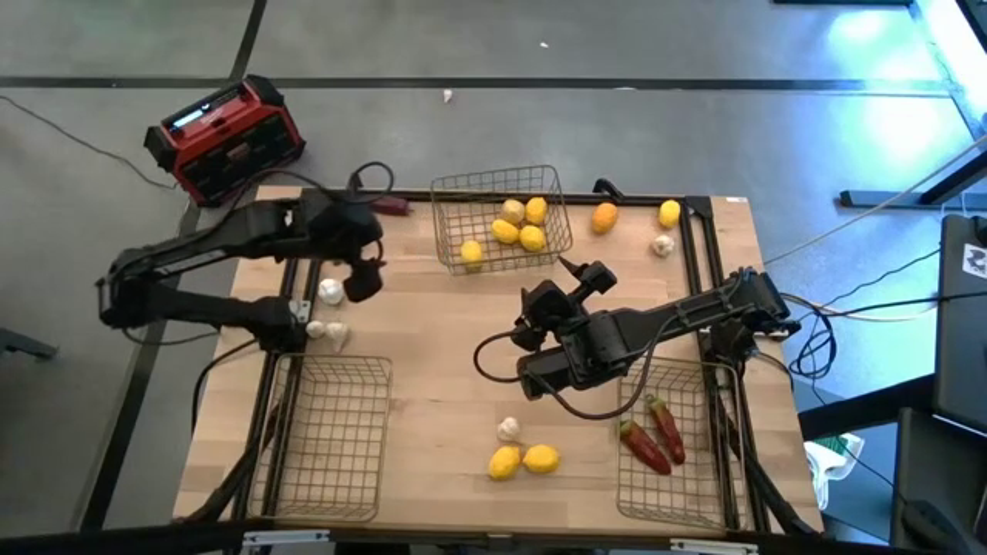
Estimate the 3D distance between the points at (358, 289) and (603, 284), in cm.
39.5
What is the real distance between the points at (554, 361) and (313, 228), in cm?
39.1
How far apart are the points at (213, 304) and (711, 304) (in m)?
0.78
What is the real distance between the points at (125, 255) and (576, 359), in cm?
62.5
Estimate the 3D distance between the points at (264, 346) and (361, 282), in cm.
28.7
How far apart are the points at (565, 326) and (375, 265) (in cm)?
34.3
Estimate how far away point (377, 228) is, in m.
0.79
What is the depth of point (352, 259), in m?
0.83
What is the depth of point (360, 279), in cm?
81.1
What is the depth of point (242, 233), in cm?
66.6
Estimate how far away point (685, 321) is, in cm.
61.6
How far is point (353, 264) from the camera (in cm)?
82.5
